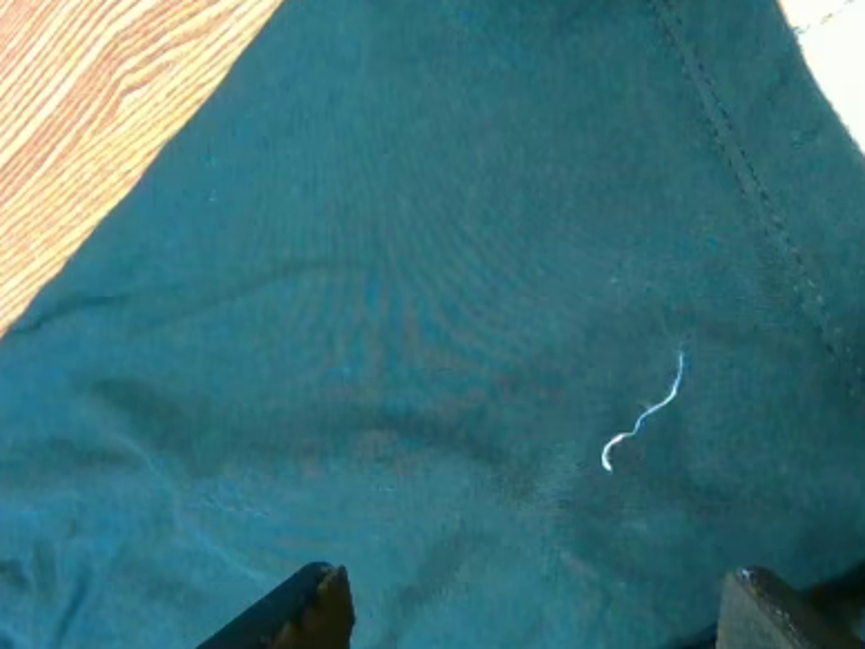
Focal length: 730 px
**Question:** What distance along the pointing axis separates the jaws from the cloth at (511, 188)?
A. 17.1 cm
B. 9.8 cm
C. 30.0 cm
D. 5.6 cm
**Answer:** B

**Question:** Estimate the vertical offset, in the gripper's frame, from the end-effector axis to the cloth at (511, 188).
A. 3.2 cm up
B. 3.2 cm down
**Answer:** A

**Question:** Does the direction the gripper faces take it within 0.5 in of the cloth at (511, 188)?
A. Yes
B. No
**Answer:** B

